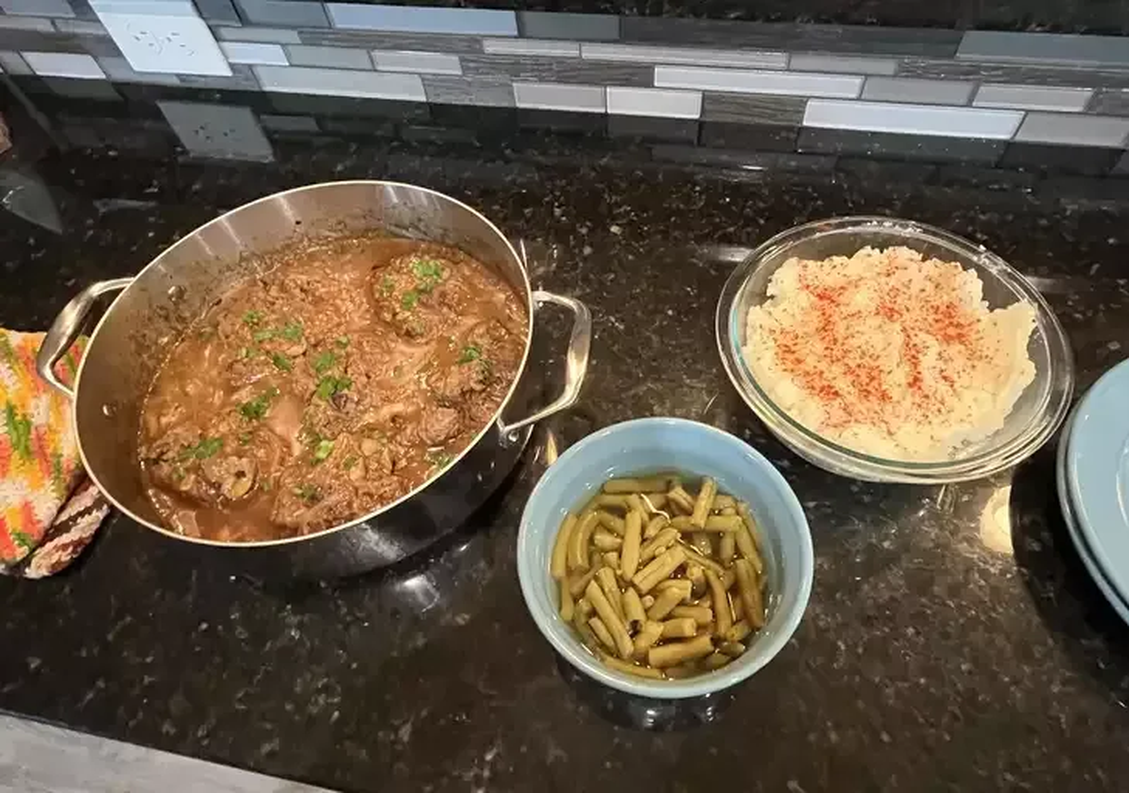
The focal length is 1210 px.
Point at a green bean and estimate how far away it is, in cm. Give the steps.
Pixel: (610, 620)
Edges: (589, 581), (629, 657)
Span in the image = sqrt((629 - 589)^2 + (657 - 581)^2) = 86 px
Physical span ≈ 5.0 cm
Depth = focal length * physical span / span in the image = 1210 * 5.0 / 86 = 70.3 cm
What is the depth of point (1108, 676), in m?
0.71
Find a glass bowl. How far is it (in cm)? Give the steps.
Pixel: (996, 295)
Edges: (724, 288), (1067, 406)
Span in the image = sqrt((1067 - 724)^2 + (406 - 288)^2) = 363 px
Physical span ≈ 23.5 cm
Depth = focal length * physical span / span in the image = 1210 * 23.5 / 363 = 78.3 cm
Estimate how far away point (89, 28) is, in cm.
97.7
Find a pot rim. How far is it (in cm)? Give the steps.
Pixel: (375, 511)
Edges: (84, 468), (527, 273)
Span in the image = sqrt((527 - 84)^2 + (468 - 273)^2) = 484 px
Physical span ≈ 28.0 cm
Depth = focal length * physical span / span in the image = 1210 * 28.0 / 484 = 70.0 cm
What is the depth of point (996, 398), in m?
0.76
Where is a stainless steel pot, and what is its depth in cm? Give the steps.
Pixel: (209, 279)
Edges: (42, 353), (581, 372)
Span in the image = sqrt((581 - 42)^2 + (372 - 353)^2) = 539 px
Physical span ≈ 36.1 cm
Depth = focal length * physical span / span in the image = 1210 * 36.1 / 539 = 81.0 cm
